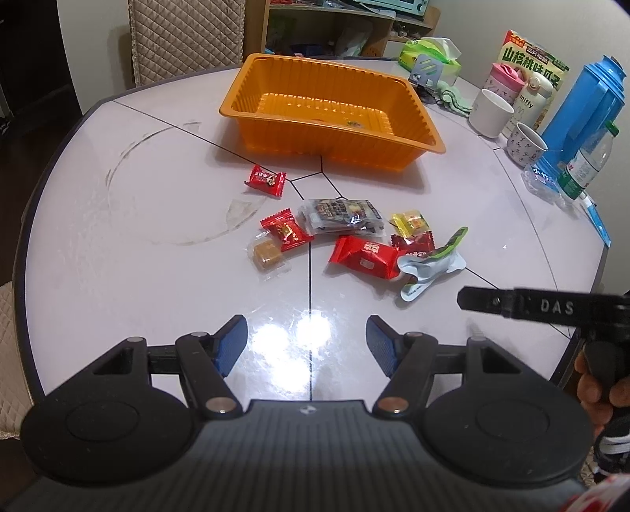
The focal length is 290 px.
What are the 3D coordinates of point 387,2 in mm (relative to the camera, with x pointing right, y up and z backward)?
(361, 1116, -940)

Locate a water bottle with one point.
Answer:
[586, 161]

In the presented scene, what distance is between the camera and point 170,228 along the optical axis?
283 mm

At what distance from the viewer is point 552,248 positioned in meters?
0.374

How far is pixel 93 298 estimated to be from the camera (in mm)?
227

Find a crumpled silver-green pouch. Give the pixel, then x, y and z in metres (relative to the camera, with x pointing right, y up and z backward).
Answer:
[431,261], at (0.123, -0.013, -0.275)

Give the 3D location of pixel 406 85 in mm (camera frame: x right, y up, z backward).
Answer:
(166, 277, -422)

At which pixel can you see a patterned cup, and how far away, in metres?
(526, 146), 0.443 metres

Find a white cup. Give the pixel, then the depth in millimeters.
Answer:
(491, 112), 464 millimeters

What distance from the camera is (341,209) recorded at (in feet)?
0.980

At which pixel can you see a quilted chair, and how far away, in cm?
(187, 35), 79.3 cm

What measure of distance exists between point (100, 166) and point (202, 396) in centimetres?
38.9

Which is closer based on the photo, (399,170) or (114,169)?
(114,169)

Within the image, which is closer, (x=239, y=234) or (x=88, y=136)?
(x=239, y=234)

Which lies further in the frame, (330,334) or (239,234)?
(239,234)

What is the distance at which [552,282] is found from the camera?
0.333 meters

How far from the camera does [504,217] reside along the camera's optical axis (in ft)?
1.262

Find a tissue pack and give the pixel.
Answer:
[412,51]

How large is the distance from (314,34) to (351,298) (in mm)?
1498

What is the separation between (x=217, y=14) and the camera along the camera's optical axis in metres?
0.782

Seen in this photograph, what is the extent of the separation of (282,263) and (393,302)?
116 mm

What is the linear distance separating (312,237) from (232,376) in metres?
0.148

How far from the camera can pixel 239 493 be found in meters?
0.035
